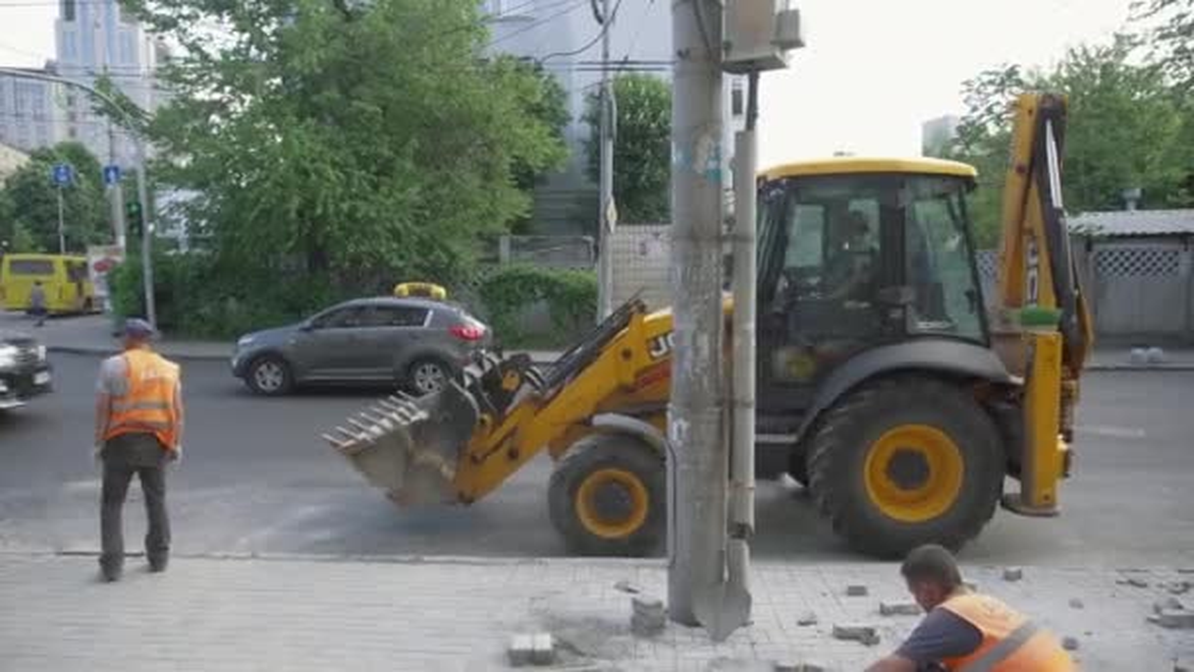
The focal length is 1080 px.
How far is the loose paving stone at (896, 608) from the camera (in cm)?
562.3
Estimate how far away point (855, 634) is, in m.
5.258
